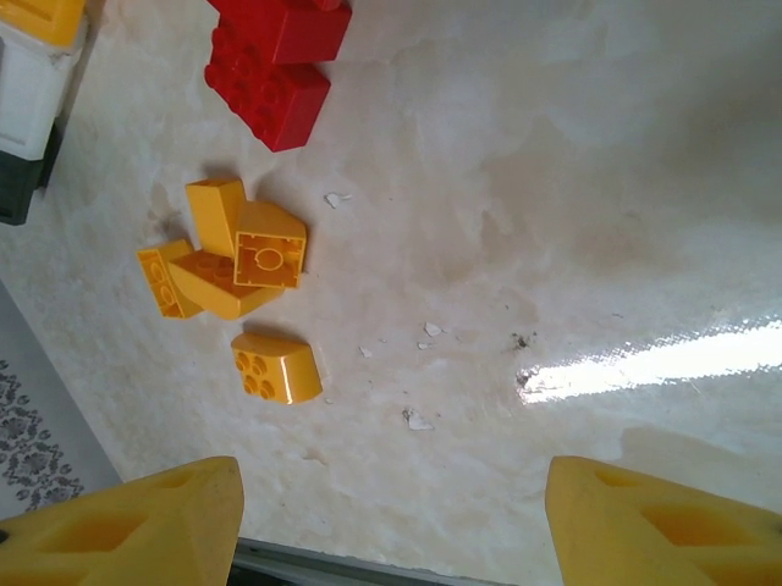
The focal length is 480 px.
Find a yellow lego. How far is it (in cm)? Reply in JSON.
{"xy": [277, 366], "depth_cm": 26.7}
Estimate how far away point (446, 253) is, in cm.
19.0
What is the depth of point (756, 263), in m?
0.129
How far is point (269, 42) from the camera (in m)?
0.161
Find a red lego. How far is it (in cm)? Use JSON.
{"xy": [277, 98], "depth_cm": 18.2}
